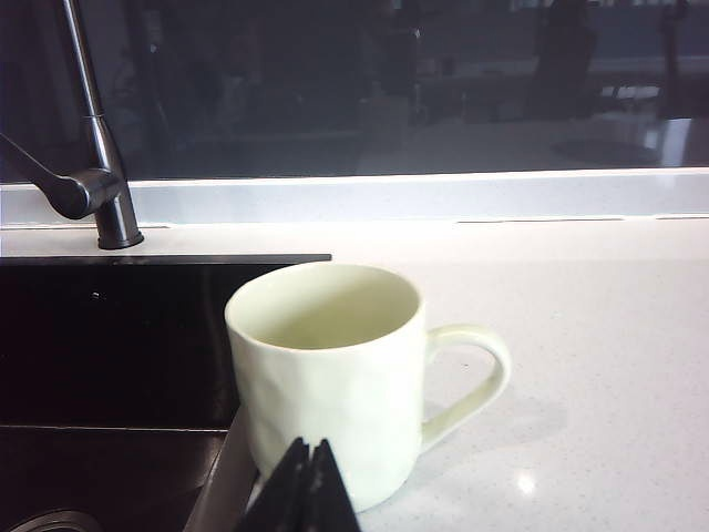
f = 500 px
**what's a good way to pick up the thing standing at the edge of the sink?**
grip it gently by the handle or rim and lift it straight up so it doesn't tip into the sink.

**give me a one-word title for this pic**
mug

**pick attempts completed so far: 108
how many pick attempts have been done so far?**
108 pick attempts have been completed so far.

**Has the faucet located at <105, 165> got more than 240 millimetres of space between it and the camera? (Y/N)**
Y

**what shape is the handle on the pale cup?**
a curved loop

